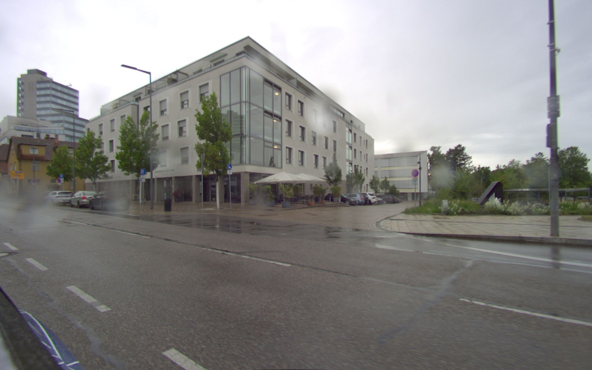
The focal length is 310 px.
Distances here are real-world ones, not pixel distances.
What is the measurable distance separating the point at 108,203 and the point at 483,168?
60.9m

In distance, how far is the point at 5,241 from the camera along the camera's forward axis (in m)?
9.31

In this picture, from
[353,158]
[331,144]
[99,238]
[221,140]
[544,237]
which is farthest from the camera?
[353,158]

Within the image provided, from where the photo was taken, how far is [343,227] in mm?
13033

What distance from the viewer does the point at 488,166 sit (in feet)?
187

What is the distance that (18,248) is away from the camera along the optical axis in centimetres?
810

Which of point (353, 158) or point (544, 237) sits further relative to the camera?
point (353, 158)

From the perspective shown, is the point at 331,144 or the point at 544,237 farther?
the point at 331,144

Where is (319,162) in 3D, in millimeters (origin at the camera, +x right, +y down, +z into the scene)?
(3910, -2952, 42966)

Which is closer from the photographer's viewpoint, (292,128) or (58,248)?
(58,248)

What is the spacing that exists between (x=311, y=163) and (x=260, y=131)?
30.4 ft

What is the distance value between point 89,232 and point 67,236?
0.95 metres

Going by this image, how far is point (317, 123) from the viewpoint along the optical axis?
141 feet

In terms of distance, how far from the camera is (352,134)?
191 ft

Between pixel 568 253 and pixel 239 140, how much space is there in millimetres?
27628

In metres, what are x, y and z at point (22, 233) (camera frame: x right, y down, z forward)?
(-9.64, 1.74, 11.04)

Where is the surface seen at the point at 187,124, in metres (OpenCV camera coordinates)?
(-11.23, -6.23, 33.37)

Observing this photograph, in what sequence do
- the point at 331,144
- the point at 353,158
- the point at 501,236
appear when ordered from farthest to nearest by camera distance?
the point at 353,158 → the point at 331,144 → the point at 501,236

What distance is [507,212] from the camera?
2210 centimetres

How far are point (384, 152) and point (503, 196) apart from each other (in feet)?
42.0

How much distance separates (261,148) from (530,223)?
84.0ft

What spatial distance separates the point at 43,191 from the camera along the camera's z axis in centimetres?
5555

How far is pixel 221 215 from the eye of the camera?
18.8m
